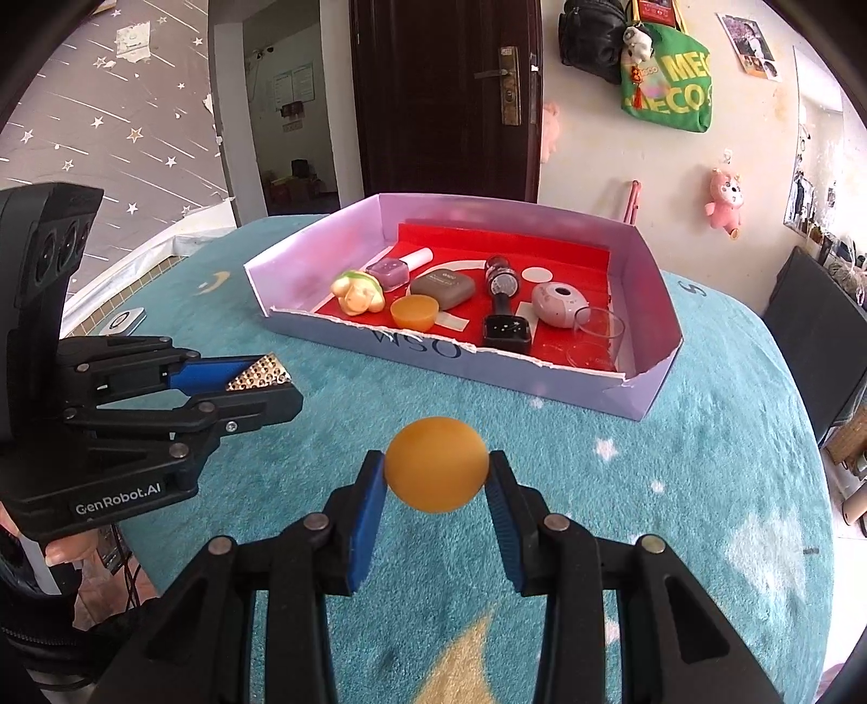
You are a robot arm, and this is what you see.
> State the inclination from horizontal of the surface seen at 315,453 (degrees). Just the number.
0
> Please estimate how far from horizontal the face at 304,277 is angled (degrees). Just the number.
84
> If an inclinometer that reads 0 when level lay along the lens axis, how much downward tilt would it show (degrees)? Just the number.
40
